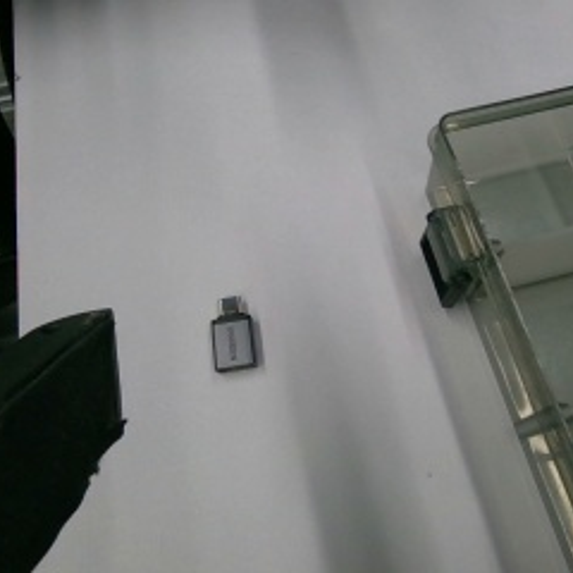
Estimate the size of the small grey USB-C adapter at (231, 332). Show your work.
True size ≈ 2.6 cm
Opposite edges: (228, 297), (236, 368)
Apparent size = √((236 - 228)² + (368 - 297)²) = 71 px
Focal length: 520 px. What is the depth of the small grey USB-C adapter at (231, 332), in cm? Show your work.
Depth = focal length · true size / apparent size = 520 · 2.6 / 71 = 19.0 cm
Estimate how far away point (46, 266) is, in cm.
20.3
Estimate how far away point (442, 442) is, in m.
0.172
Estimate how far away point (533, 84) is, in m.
0.226
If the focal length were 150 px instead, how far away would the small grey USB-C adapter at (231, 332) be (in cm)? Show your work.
Depth = focal length · true size / apparent size = 150 · 2.6 / 71 = 5.5 cm
